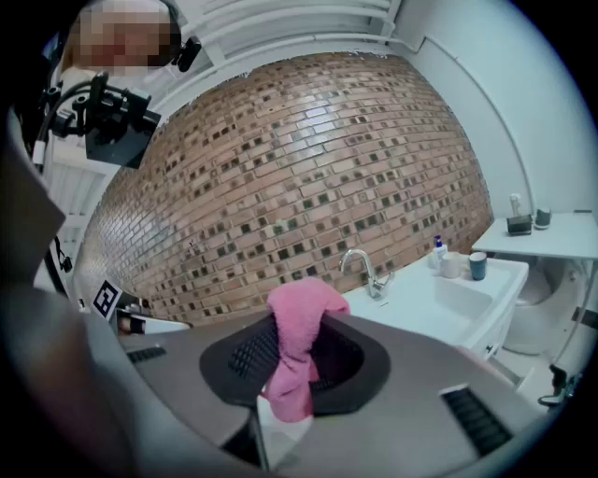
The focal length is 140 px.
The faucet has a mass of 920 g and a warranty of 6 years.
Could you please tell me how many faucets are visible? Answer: Just one
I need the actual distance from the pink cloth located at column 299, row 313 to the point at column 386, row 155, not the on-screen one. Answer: ~86.9 centimeters.
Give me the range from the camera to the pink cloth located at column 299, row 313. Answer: ~8.4 centimeters.
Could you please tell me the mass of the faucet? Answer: The faucet has a mass of 920 g.
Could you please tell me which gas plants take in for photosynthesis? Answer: Carbon dioxide
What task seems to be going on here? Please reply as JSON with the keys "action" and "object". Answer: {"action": "holding or moving", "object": "pink cloth"}
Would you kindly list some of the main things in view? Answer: Pink cloth, brick-patterned wall, white sink, cups, bottle, shelf
